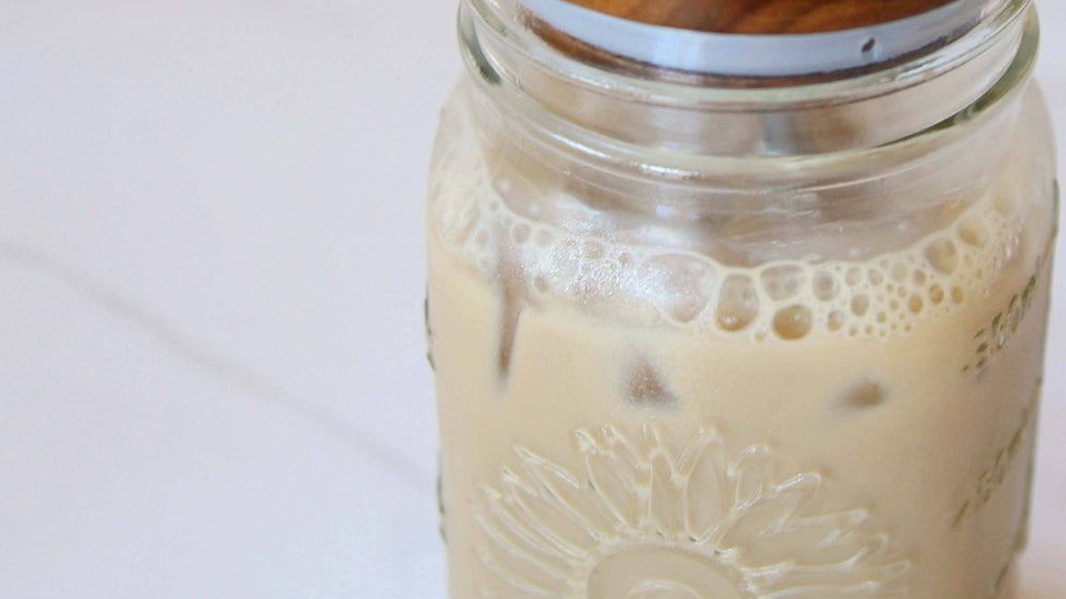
Operator: distance from camera to the jar rim? Answer in a sentence.
Robot: In this image, the depth of the jar rim is roughly 40.9 cm.
Operator: Which has the larger depth value, the spot at <936, 410> or the spot at <410, 496>? Answer in a sentence.
Robot: Out of the spot at <936, 410> and the spot at <410, 496>, the one further from the camera is the spot at <410, 496>.
Operator: 100 cm — is the spot at <928, 304> closer than that to the camera? Reply YES or NO.
Robot: YES
Operator: what is distance of the spot at <924, 173> to the camera
Answer in a sentence.
Robot: The distance between the lens and the spot at <924, 173> is 44.3 cm.
Operator: How far does the jar rim seen at <736, 97> sit from the spot at <936, 410>? Answer in a sentence.
Robot: A straight line from the spot at <936, 410> to the jar rim seen at <736, 97> would be 6.9 cm long.
